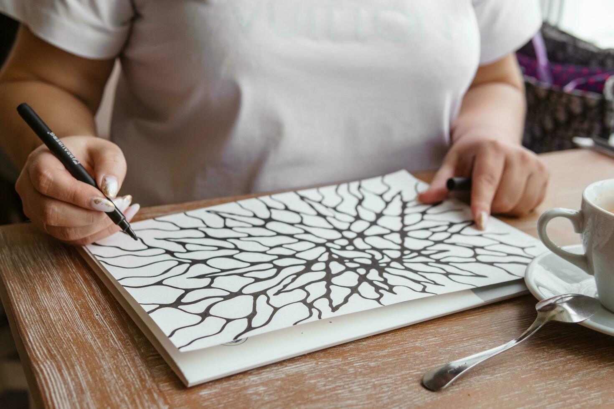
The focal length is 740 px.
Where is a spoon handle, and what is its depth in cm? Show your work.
Position in the image: (470, 362)
Opposite edges: (424, 385), (548, 320)
Span in pixels = sqrt((548 - 424)^2 + (385 - 320)^2) = 140 px
Actual span: about 7.9 cm
Distance from the camera = focal length * actual span / span in pixels = 740 * 7.9 / 140 = 41.8 cm
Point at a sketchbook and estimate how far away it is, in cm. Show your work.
Position in the image: (305, 270)
Opposite edges: (114, 295), (538, 244)
Span in pixels = sqrt((538 - 114)^2 + (295 - 244)^2) = 427 px
Actual span: about 29.1 cm
Distance from the camera = focal length * actual span / span in pixels = 740 * 29.1 / 427 = 50.4 cm
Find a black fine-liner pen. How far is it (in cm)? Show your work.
Position in the image: (69, 160)
Opposite edges: (19, 104), (136, 238)
Span in pixels = sqrt((136 - 19)^2 + (238 - 104)^2) = 178 px
Actual span: about 12.4 cm
Distance from the camera = focal length * actual span / span in pixels = 740 * 12.4 / 178 = 51.6 cm
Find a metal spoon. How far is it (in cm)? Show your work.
Position in the image: (544, 314)
Opposite edges: (424, 385), (592, 297)
Span in pixels = sqrt((592 - 424)^2 + (385 - 297)^2) = 190 px
Actual span: about 11.6 cm
Distance from the camera = focal length * actual span / span in pixels = 740 * 11.6 / 190 = 45.2 cm
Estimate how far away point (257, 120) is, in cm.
71.6
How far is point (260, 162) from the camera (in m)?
0.741
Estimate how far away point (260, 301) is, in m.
0.463
